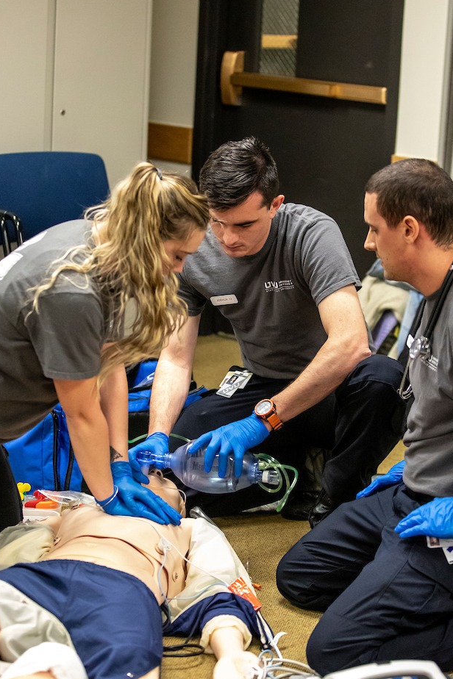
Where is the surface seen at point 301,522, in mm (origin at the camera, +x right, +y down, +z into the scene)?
(219, 531, 2709)

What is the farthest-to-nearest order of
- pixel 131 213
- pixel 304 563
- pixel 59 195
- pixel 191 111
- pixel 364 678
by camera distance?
pixel 191 111, pixel 59 195, pixel 304 563, pixel 131 213, pixel 364 678

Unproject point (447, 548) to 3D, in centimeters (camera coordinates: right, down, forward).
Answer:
(45, 42, 188)

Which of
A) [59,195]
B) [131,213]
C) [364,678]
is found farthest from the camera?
[59,195]

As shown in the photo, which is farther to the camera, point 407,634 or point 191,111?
point 191,111

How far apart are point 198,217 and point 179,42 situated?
2797mm

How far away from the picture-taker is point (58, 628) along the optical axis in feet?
5.44

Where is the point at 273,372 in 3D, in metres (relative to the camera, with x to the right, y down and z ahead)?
(0.14, 0.09, 2.70)

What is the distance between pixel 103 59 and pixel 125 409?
2213 millimetres

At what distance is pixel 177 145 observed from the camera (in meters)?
4.48

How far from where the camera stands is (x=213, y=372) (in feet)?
12.8

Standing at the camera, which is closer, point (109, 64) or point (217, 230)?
point (217, 230)

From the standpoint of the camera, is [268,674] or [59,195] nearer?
[268,674]

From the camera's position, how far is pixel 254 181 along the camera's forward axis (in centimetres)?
235

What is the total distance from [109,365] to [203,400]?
92 centimetres

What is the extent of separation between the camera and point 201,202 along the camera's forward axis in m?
1.85

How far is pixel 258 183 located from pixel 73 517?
0.95 meters

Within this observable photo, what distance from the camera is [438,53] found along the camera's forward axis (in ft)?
11.7

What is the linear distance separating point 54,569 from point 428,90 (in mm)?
2588

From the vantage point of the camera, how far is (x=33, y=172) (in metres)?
3.62

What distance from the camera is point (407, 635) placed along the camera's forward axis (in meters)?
1.92

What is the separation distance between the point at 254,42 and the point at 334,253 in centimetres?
211

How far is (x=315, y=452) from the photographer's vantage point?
2713mm
